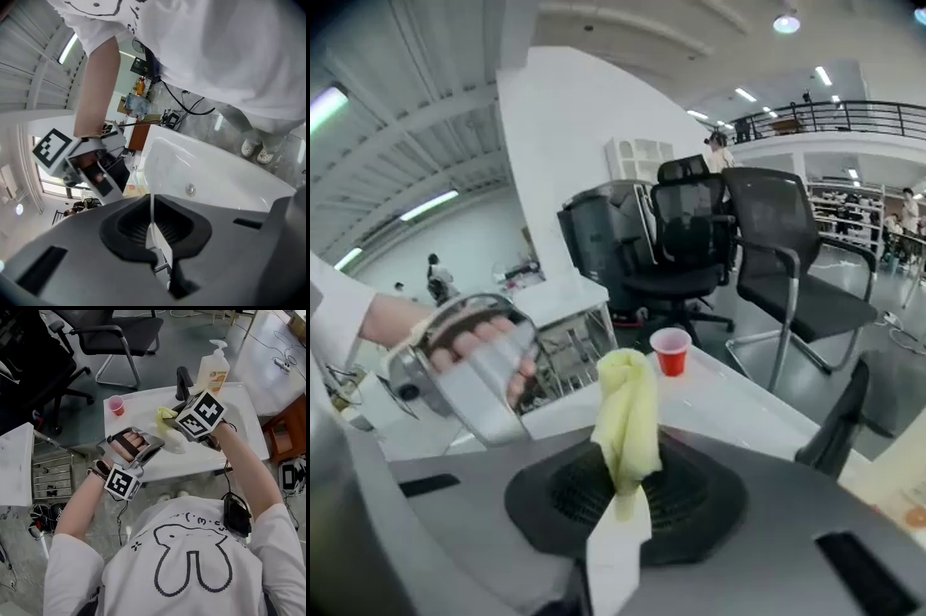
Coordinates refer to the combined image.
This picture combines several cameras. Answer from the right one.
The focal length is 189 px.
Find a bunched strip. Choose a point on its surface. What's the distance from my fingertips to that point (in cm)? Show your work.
Where the fingertips would meet: at (622, 418), depth ~ 10.7 cm
Bunched strip: at (628, 422), depth ~ 8.6 cm
Ahead = object depth - fingertip depth = 8.6 - 10.7 = -2.1 cm
Right of the fingertips ~ 0.4 cm
Down from the fingertips ~ -0.8 cm
Straight-line distance = sqrt(ahead**2 + right**2 + down**2) = sqrt((-2.1)**2 + 0.4**2 + (-0.8)**2) = 2.3 cm
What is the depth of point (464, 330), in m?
0.112
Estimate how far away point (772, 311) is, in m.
0.592
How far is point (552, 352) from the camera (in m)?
1.421
